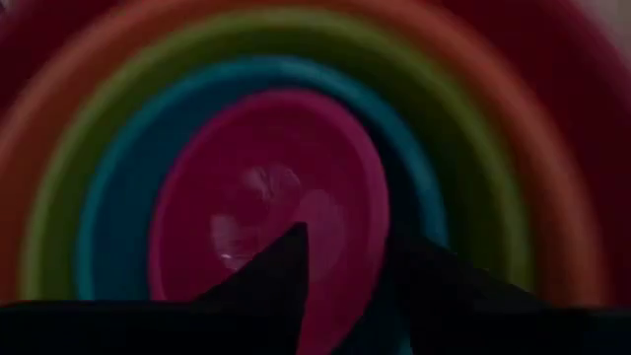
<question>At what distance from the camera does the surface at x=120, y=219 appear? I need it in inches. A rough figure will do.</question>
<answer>approx. 5 in</answer>
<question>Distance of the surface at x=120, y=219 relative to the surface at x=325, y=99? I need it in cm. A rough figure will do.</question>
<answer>approx. 9 cm</answer>
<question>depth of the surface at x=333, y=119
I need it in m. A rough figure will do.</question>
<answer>approx. 0.11 m</answer>
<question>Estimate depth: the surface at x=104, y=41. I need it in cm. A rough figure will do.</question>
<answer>approx. 12 cm</answer>
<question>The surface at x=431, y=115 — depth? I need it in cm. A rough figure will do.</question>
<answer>approx. 11 cm</answer>
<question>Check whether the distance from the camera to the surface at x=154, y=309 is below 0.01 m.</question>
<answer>nope</answer>
